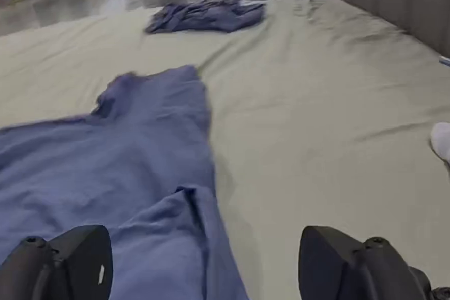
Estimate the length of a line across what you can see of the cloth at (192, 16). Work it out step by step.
True span ≈ 34.2 cm
Edges: (152, 17), (264, 15)
Span in the image = √((264 − 152)² + (17 − 15)²) = 112 px
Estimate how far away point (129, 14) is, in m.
0.98
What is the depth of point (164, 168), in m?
0.33
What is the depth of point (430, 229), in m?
0.24
